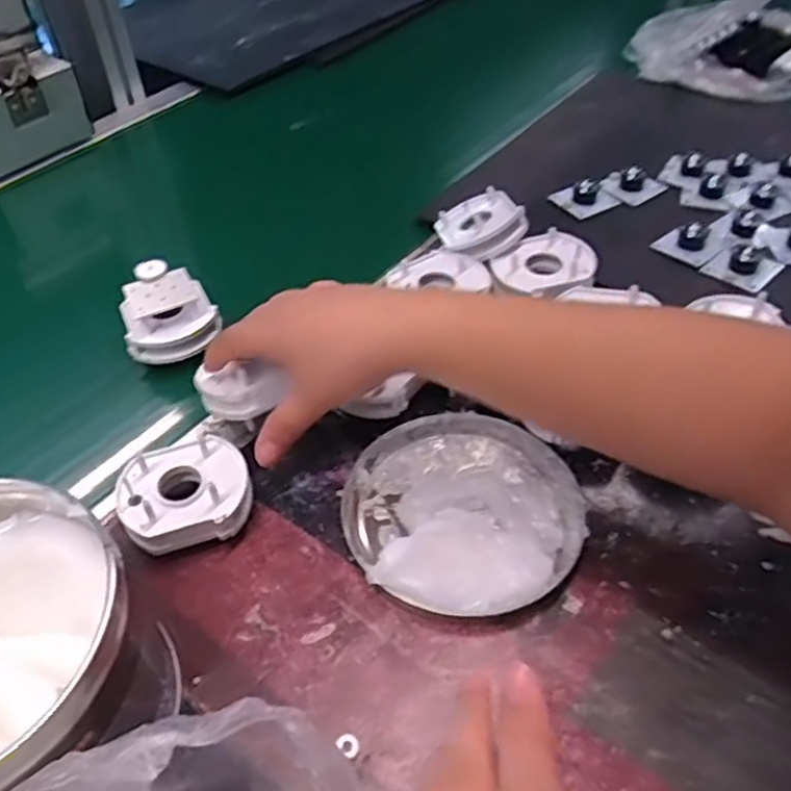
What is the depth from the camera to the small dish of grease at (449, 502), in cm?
39.3
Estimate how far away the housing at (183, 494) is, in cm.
39.6
